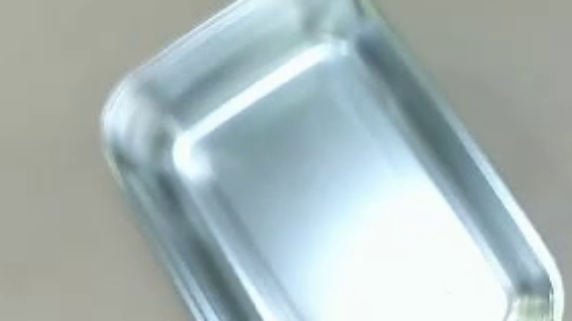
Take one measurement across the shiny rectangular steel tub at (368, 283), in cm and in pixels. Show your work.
Real size ≈ 12.9 cm
Edges: (193, 311), (465, 129)
Size in pixels = √((465 − 193)² + (311 − 129)²) = 327 px
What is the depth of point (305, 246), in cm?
33.6
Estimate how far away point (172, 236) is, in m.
0.304
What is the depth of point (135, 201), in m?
0.298
